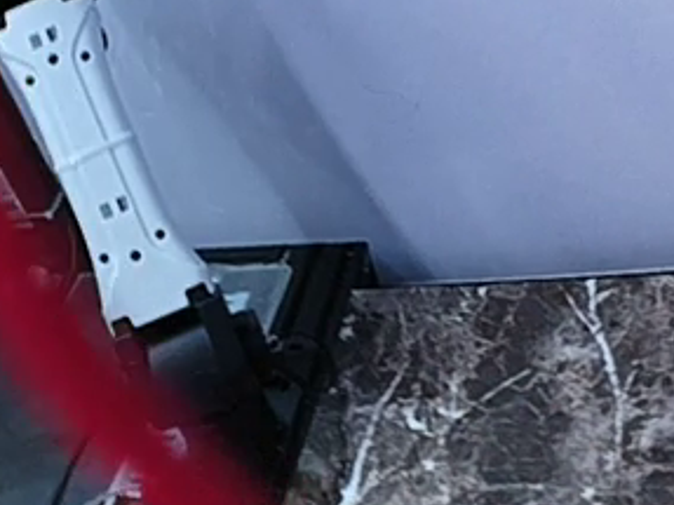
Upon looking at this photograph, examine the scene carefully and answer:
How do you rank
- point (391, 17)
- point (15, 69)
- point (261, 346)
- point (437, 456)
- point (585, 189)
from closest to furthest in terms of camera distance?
point (15, 69), point (261, 346), point (437, 456), point (391, 17), point (585, 189)

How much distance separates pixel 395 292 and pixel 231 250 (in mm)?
175

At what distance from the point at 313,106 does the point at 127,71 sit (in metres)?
0.155

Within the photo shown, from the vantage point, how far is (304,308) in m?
0.650

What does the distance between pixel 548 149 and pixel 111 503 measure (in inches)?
16.16

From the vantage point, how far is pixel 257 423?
0.484 meters

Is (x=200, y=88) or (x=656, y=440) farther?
(x=200, y=88)

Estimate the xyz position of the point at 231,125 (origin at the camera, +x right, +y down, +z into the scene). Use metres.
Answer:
(-0.085, -0.103, 0.645)

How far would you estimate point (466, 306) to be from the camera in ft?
1.999

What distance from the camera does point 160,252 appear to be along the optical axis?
43.9cm

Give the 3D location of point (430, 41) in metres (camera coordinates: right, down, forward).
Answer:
(0.068, -0.148, 0.554)

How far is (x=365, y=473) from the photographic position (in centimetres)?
51.4

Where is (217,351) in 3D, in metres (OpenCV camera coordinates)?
(-0.067, 0.056, 0.449)

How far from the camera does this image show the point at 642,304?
0.560 meters

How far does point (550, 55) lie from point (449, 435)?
267 mm

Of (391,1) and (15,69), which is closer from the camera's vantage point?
(15,69)

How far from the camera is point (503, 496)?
474 millimetres

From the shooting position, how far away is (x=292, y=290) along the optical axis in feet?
2.198

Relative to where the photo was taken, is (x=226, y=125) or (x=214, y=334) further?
(x=226, y=125)

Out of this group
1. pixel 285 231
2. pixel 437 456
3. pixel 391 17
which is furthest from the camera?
pixel 285 231

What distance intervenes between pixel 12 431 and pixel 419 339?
0.336 meters

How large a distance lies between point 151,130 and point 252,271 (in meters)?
0.150

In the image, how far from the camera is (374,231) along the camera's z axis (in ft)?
2.250
